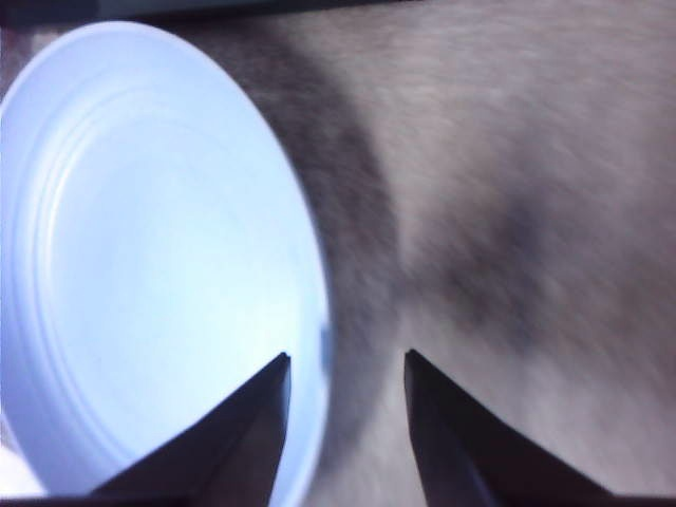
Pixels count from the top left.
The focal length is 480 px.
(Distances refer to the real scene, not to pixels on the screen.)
spatial distance point (276, 307) to point (136, 72) = 103 millimeters.
point (136, 72) distance from lens = 179 millimeters.
point (449, 166) ↔ point (582, 63) distance = 40 millimeters.
front-most of point (184, 491), point (449, 166) = Point (184, 491).
depth of point (276, 307) = 168 millimeters.
point (321, 164) distance to camera = 157 millimeters.
point (293, 456) depth from viewpoint = 163 millimeters.
